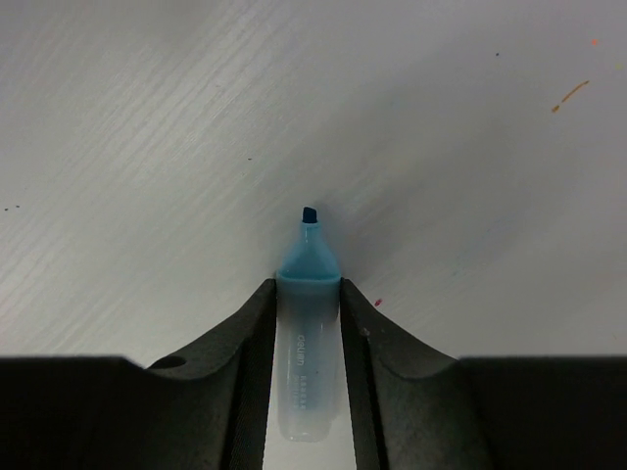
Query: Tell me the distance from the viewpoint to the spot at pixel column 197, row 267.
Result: about 5.9 inches
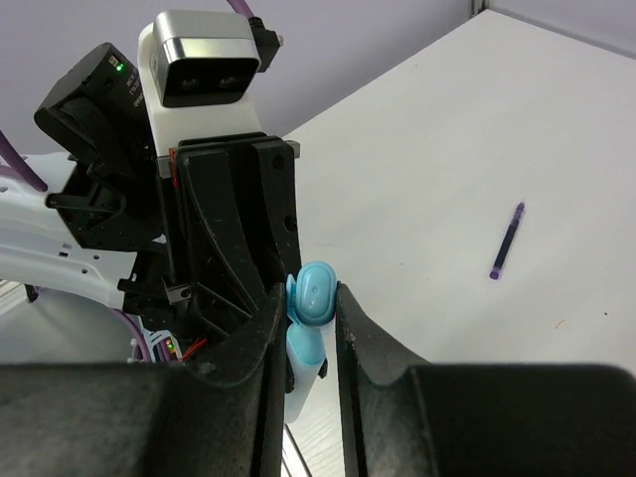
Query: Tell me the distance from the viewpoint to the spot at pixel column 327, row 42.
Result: about 27.6 inches
